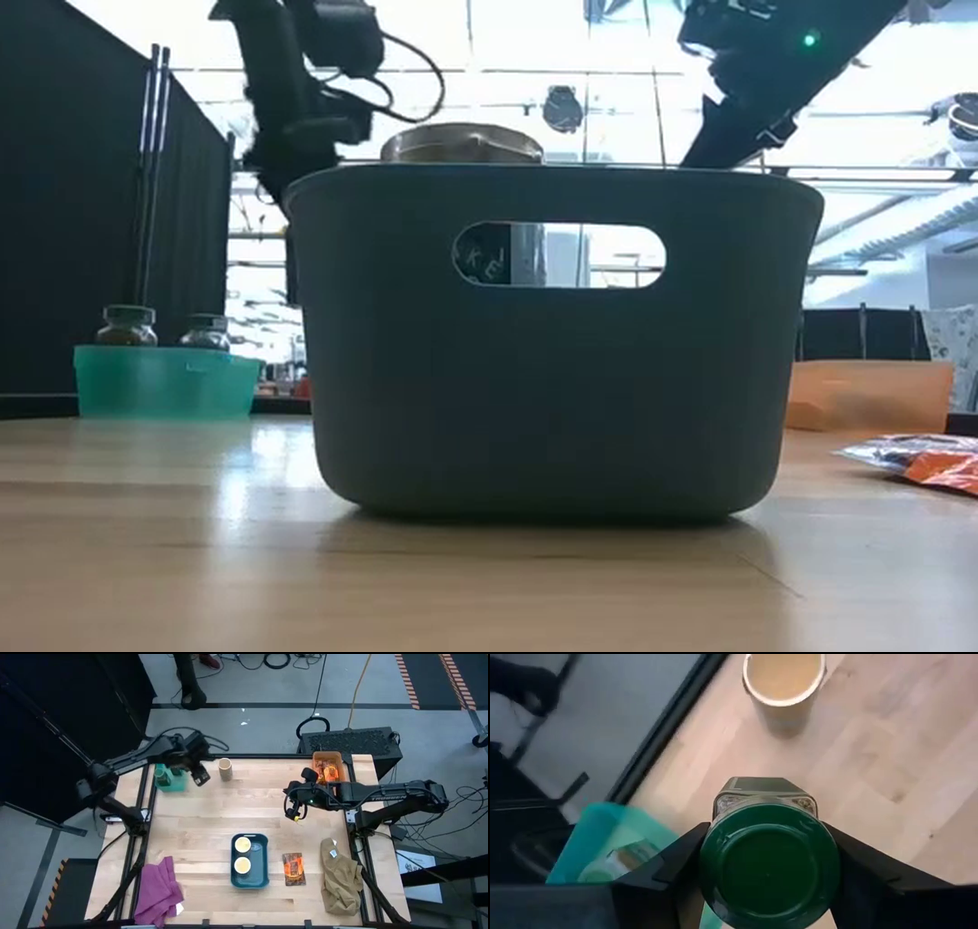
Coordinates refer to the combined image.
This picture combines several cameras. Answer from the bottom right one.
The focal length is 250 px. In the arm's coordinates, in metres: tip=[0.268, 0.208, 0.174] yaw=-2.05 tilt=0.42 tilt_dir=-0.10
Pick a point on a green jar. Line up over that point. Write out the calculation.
Green jar: pixel (770, 861)
Going straight down, the gripper lands at: (758, 836)
Gap right in the image ≈ 0.006 m
Gap up in the image ≈ -0.003 m
Image right, in the arm's axes = (cos(yaw), sin(yaw)) = (cos(-2.05), sin(-2.05)) = (-0.461, -0.887)
Image up, in the arm's axes = (-sin(yaw), cos(yaw)) = (0.887, -0.461)
Move = gap right × image right + gap up × image up = 0.006 × (-0.461, -0.887) + (-0.003) × (0.887, -0.461) = (-0.005, -0.004) m
Goal = tip + move = (0.268, 0.208) + (-0.005, -0.004) = (0.263, 0.204) m
Length of the move = √((-0.005)² + (-0.004)²) = 0.006 m
Lined up before the move (within 0.02 m)? 0.006 < 0.02, so yes
